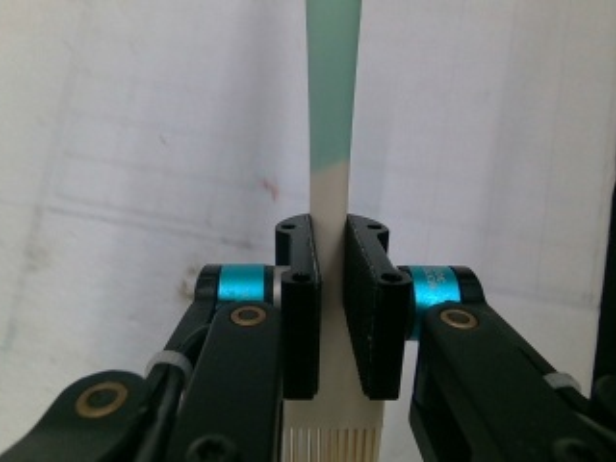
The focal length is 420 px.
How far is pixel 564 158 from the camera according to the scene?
0.188 metres

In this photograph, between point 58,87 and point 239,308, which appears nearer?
point 239,308

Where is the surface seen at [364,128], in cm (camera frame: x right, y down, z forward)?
(2.5, -4.6, 18.7)

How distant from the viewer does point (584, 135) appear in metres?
0.189

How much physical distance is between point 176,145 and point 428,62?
0.120 meters

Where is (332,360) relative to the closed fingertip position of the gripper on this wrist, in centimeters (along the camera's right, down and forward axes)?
(0.2, 2.4, -1.2)

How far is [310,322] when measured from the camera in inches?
3.00

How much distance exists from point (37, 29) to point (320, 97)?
179mm

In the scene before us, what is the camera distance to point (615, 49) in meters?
0.193

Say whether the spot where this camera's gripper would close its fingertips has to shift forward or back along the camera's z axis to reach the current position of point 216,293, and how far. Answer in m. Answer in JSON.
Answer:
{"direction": "back", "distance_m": 0.036}

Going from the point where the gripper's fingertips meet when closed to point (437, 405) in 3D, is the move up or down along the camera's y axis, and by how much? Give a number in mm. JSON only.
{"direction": "down", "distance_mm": 21}

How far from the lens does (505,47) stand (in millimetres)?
193

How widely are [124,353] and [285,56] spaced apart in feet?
0.492

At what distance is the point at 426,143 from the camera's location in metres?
0.187

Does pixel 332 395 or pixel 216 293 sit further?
pixel 332 395

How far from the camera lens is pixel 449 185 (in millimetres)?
186

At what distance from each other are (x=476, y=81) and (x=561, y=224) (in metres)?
0.073

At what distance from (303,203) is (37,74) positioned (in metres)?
0.139

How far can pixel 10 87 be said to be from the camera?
0.615 ft

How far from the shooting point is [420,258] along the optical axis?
18.2cm

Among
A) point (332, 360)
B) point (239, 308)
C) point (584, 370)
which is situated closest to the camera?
point (239, 308)

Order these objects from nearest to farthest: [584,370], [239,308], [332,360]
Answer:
[239,308] < [332,360] < [584,370]

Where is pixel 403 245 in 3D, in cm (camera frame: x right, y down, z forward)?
(4.1, 0.6, 18.3)

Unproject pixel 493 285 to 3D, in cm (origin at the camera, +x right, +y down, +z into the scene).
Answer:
(7.9, 2.3, 18.2)

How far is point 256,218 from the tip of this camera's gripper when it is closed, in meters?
0.075

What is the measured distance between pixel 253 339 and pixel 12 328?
16.9cm
